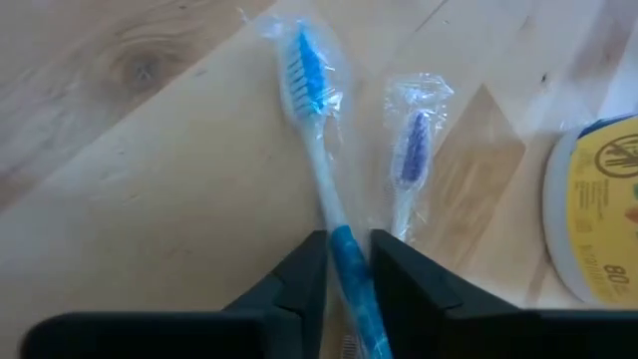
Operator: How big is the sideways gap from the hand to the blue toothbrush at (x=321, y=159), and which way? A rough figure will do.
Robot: Left: 1 cm
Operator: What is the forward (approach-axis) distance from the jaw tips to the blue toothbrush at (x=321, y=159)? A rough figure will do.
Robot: 1 cm
